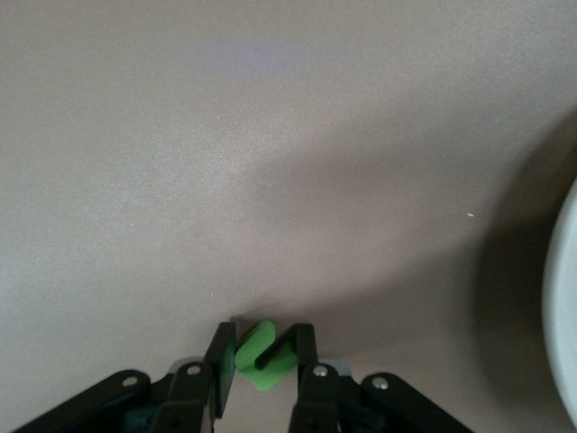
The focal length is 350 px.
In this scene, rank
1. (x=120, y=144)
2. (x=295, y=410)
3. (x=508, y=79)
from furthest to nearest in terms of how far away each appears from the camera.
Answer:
(x=120, y=144) > (x=508, y=79) > (x=295, y=410)

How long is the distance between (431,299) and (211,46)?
0.463 ft

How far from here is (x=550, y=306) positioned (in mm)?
116

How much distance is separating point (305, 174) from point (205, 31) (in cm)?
7.3

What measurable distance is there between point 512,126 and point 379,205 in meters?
0.06

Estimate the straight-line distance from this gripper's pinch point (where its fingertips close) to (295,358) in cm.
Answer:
1.7

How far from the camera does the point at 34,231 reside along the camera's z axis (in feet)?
0.55

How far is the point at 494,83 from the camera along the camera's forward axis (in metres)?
0.13

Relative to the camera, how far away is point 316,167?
0.15m

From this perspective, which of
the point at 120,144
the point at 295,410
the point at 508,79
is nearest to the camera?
the point at 295,410

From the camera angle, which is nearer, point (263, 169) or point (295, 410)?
point (295, 410)

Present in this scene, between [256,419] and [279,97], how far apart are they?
5.85 inches

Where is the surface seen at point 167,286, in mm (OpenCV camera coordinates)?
(-58, 32, 162)

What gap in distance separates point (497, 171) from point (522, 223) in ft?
0.08

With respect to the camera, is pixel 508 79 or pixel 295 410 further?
pixel 508 79

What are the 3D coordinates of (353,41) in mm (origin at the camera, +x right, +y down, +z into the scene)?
(25, -70, 138)

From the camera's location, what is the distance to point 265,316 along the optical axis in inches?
6.23

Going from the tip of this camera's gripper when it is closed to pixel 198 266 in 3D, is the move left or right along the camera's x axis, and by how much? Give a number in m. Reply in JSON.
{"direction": "left", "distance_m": 0.031}

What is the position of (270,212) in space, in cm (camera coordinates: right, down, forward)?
(-0.9, -0.2, 15.1)

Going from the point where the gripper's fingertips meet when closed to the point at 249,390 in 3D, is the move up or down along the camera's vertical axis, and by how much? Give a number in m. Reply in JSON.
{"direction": "down", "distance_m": 0.022}

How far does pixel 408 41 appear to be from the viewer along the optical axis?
0.445ft

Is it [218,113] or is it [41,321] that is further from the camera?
[41,321]

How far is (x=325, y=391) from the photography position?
0.349ft

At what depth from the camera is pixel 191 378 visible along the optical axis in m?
0.11

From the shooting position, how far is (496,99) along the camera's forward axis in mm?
134

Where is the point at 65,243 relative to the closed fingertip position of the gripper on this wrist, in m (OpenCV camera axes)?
(-0.097, -0.048, 0.002)
